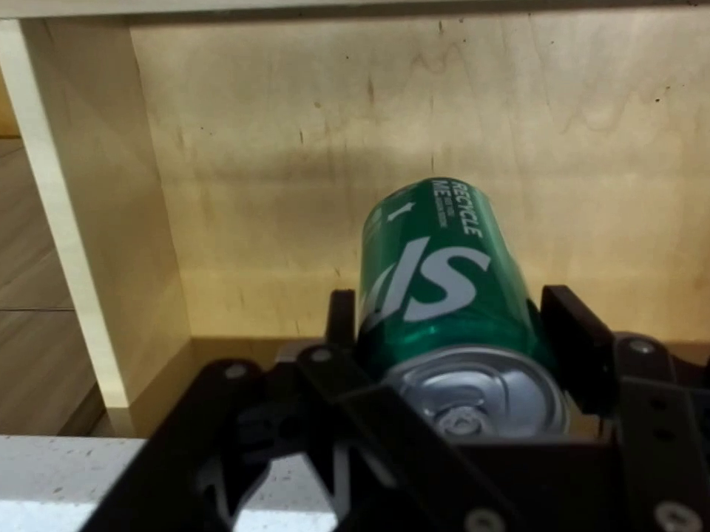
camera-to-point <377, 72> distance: 28.2 cm
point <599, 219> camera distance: 30.9 cm
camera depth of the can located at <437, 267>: 15.7 cm
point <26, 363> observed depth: 35.1 cm
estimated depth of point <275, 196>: 31.5 cm
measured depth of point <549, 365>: 13.9 cm
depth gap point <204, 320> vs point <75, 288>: 11.2 cm
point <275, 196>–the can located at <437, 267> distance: 17.8 cm
